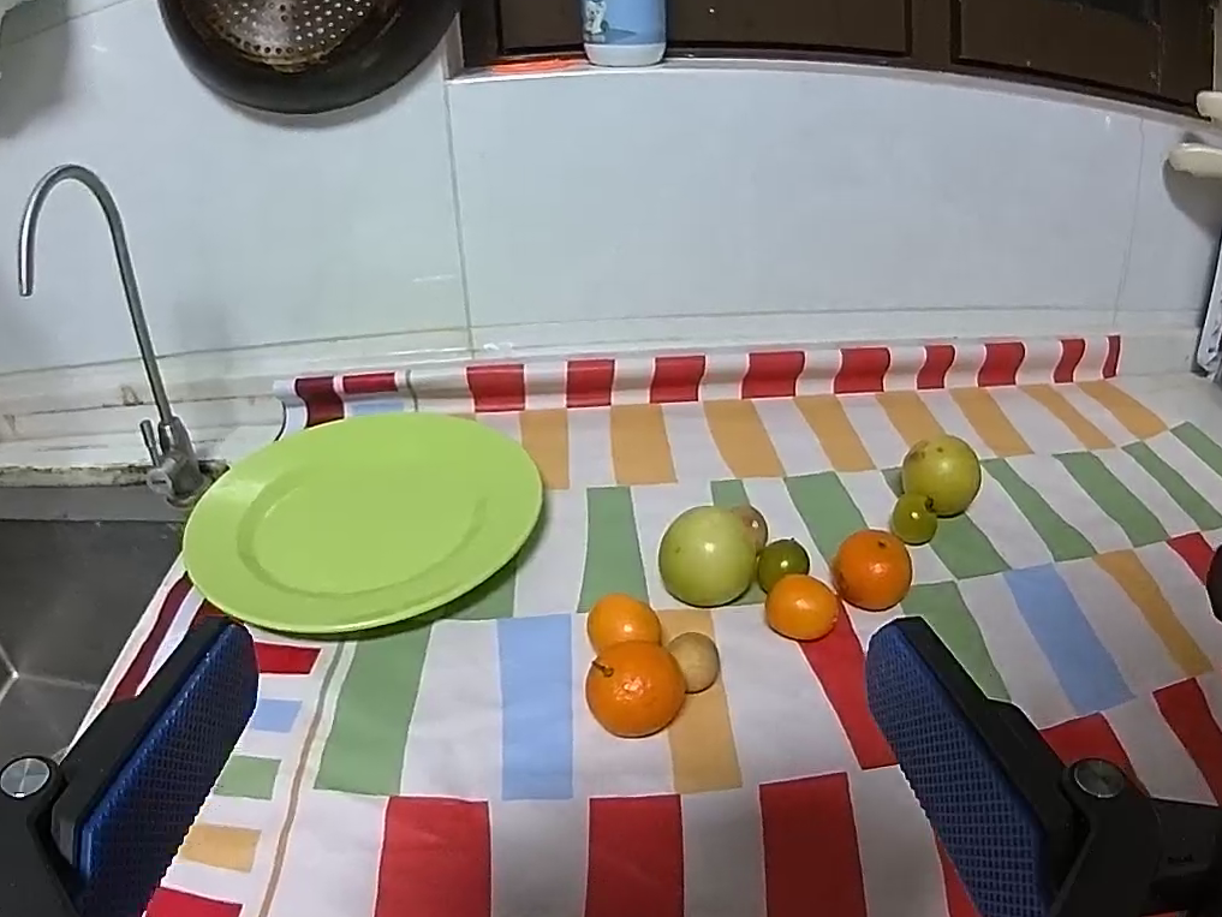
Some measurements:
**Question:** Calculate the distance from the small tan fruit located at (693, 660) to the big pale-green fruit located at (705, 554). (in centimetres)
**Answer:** 5.8

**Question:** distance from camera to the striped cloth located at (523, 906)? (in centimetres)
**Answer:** 22.1

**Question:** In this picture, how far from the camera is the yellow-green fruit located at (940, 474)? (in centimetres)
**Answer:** 38.7

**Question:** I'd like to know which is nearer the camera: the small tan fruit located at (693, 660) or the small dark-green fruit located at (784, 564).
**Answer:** small tan fruit

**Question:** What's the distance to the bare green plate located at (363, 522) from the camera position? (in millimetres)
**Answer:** 433

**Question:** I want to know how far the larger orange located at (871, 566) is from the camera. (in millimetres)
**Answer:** 336

